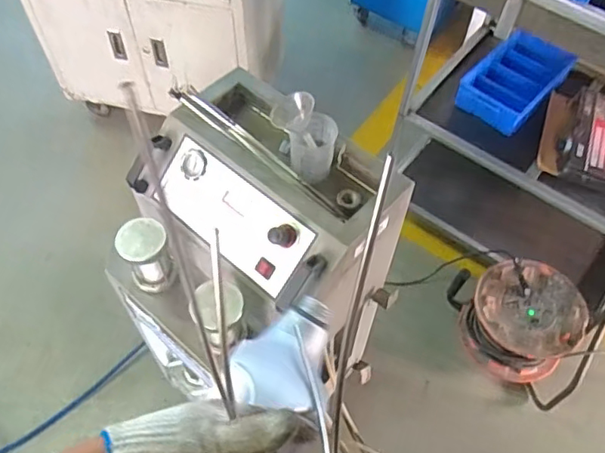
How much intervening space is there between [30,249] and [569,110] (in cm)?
174.9

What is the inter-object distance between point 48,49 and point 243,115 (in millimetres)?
1280

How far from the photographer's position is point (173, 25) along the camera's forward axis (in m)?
1.772

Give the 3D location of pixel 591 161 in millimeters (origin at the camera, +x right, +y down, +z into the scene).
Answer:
(776, -174, 1494)

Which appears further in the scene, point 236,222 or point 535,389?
point 535,389

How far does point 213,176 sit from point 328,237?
242mm

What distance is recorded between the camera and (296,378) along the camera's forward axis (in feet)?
1.760

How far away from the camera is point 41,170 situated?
6.690 ft

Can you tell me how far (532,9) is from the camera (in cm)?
123.0

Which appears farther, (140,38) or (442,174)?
(442,174)

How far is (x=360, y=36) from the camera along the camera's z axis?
2653mm

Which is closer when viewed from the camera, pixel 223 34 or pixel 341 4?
pixel 223 34

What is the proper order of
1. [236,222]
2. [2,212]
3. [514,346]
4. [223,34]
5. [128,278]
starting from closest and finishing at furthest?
[236,222] < [128,278] < [514,346] < [223,34] < [2,212]

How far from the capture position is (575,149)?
1499mm

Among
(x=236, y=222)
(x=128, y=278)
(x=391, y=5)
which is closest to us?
(x=236, y=222)

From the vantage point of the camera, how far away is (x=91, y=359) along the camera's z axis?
1740mm

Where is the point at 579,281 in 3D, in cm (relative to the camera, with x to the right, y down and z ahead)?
(88.9, 17.6, 177.2)

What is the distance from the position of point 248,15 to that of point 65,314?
1.077 m

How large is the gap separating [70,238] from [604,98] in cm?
170.5

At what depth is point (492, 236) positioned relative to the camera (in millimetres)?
1928

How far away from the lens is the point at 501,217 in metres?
1.957

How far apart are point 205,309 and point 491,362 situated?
1089 millimetres

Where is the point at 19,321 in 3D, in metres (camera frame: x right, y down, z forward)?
(-0.882, 0.296, 1.746)
